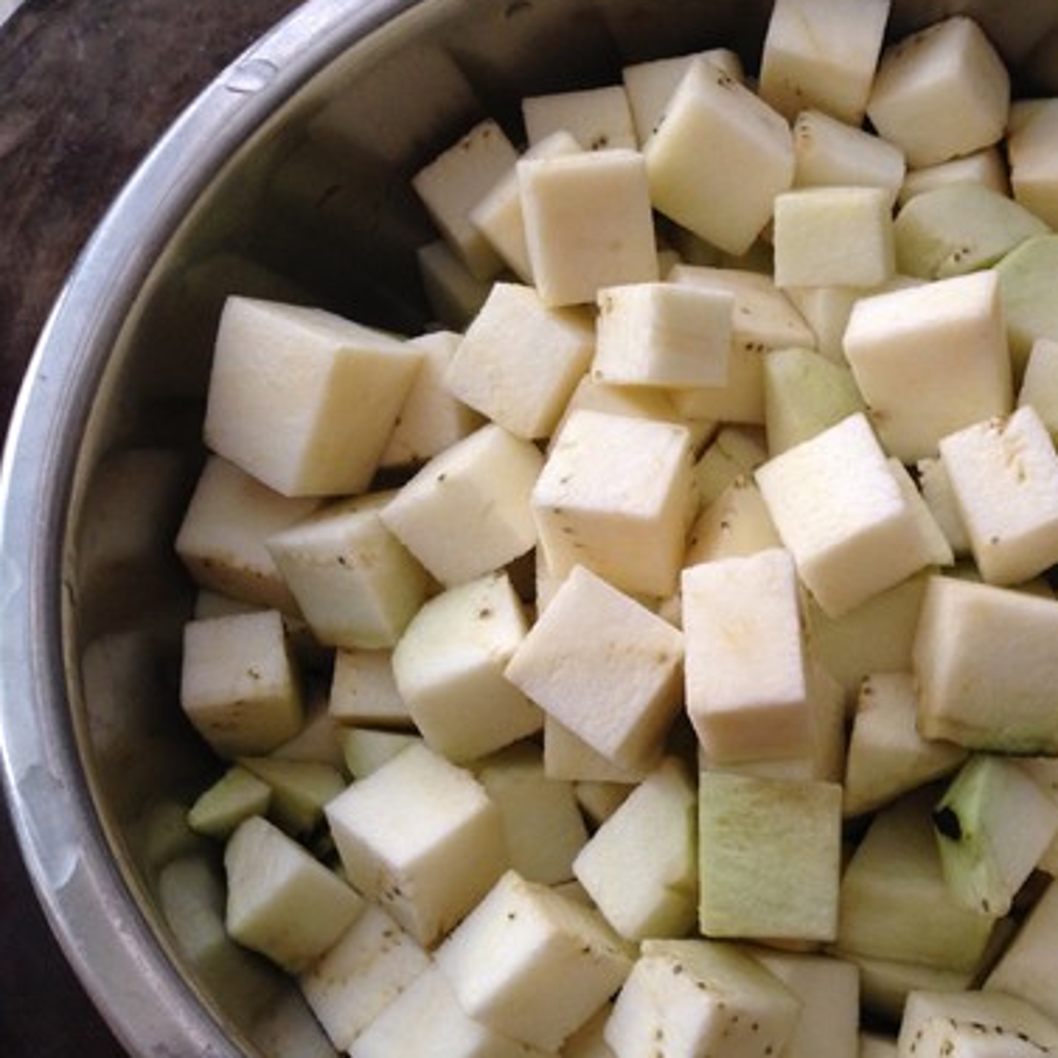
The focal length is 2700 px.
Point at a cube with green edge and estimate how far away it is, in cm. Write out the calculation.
Pixel: (700, 1022)
Edge pixels: (613, 1011), (792, 1034)
Span in the image = √((792 - 613)² + (1034 - 1011)²) = 180 px
Actual span ≈ 2.4 cm
Depth = focal length · actual span / span in the image = 2700 · 2.4 / 180 = 36.0 cm
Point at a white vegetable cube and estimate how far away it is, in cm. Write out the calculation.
Pixel: (304, 397)
Edge pixels: (214, 355), (388, 436)
Span in the image = √((388 - 214)² + (436 - 355)²) = 192 px
Actual span ≈ 2.7 cm
Depth = focal length · actual span / span in the image = 2700 · 2.7 / 192 = 38.0 cm
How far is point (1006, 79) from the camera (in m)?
0.412
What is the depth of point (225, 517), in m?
0.393
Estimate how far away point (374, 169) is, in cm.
40.9
